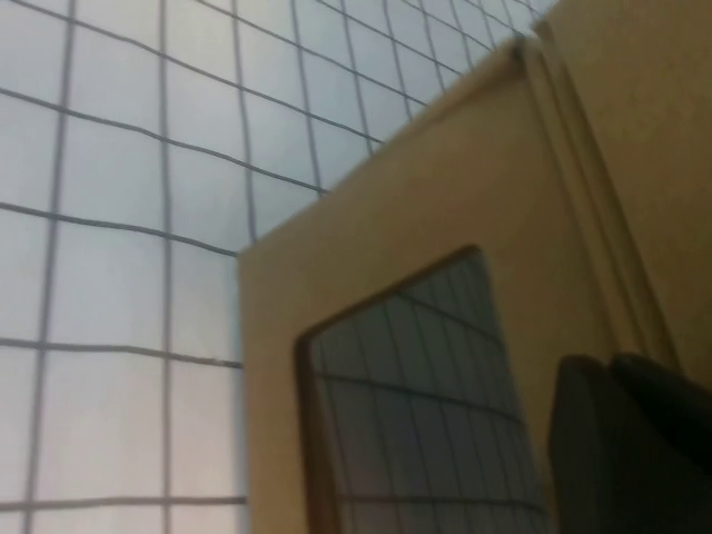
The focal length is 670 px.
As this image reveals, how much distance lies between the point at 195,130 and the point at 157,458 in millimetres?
151

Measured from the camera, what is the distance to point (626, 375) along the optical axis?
4.01 inches

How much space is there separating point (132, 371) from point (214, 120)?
0.443ft

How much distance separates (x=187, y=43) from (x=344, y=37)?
126mm

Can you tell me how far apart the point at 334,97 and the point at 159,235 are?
0.530 ft

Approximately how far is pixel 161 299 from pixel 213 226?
0.151 ft

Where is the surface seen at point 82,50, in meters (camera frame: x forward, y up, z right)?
(0.288, 0.095, -0.112)

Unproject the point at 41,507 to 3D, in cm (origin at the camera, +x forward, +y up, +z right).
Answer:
(20.0, -6.9, -9.0)

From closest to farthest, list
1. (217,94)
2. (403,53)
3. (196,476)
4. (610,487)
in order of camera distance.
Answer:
(610,487)
(196,476)
(217,94)
(403,53)

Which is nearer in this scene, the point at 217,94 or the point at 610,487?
the point at 610,487

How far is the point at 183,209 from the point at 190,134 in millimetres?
43

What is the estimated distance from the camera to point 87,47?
29.0 centimetres

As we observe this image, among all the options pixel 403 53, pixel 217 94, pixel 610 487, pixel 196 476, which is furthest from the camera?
pixel 403 53

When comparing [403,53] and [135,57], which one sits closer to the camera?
[135,57]

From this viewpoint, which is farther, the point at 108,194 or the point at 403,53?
the point at 403,53

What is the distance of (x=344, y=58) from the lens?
0.413 meters

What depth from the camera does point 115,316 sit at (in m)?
0.242

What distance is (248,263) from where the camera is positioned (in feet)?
0.893

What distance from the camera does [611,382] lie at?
9.8 centimetres

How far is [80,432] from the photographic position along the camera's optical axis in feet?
0.713

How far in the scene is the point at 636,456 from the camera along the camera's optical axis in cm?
7.2

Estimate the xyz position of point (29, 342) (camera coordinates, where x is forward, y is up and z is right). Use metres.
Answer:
(0.219, -0.022, -0.103)

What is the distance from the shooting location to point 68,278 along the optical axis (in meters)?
0.237
